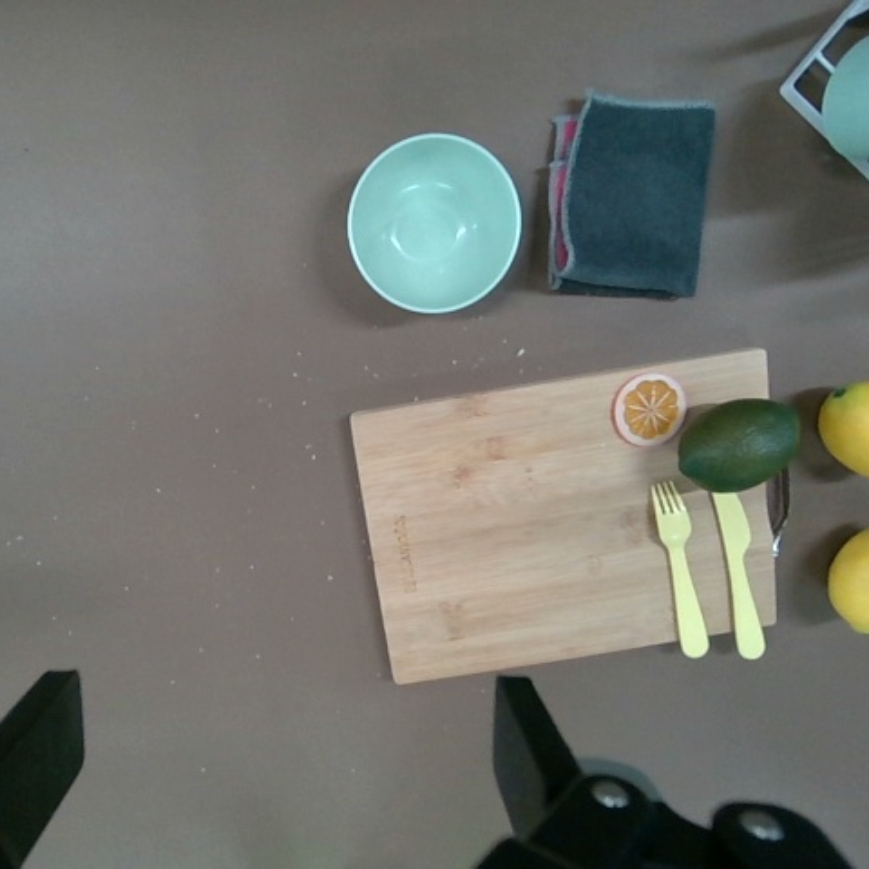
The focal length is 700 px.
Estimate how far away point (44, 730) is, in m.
0.130
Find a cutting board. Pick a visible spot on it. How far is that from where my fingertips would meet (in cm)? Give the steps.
Where the fingertips would meet: at (294, 692), depth ~ 16.4 cm
Cutting board: at (520, 556), depth ~ 57.6 cm
Forward = object depth - fingertip depth = 57.6 - 16.4 = 41.2 cm
Right of the fingertips ~ 15.8 cm
Down from the fingertips ~ 3.8 cm
Distance = sqrt(forward**2 + right**2 + down**2) = sqrt(41.2**2 + 15.8**2 + 3.8**2) = 44.3 cm
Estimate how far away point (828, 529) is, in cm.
58.2
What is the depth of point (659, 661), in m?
0.607
